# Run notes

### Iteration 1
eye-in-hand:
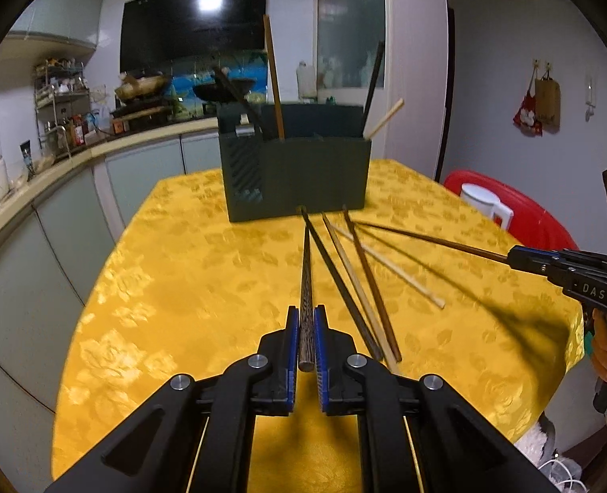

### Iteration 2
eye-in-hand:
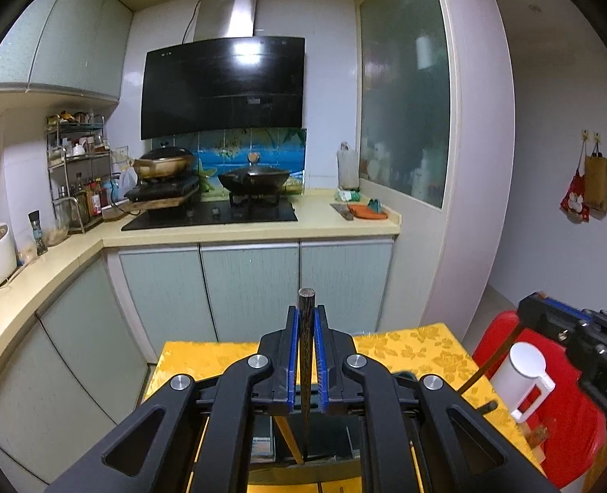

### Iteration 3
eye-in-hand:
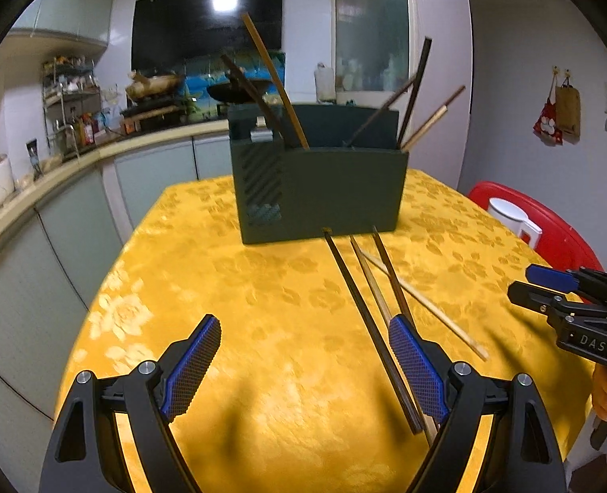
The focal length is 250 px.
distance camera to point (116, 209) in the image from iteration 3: 87 cm
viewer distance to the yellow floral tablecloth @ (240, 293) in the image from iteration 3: 23 cm
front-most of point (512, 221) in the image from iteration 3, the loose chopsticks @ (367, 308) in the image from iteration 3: the loose chopsticks @ (367, 308) in the image from iteration 3
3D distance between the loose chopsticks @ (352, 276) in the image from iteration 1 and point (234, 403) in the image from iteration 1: 20 cm
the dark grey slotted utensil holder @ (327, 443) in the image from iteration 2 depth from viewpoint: 20 cm
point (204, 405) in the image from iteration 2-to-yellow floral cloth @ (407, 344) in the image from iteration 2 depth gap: 41 cm
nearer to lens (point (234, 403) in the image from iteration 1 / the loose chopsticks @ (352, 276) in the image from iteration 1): point (234, 403) in the image from iteration 1
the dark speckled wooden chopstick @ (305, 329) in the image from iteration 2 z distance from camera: 11 cm
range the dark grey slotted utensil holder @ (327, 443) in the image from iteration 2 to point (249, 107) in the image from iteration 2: 126 cm
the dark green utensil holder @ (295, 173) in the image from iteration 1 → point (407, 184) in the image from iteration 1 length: 31 cm
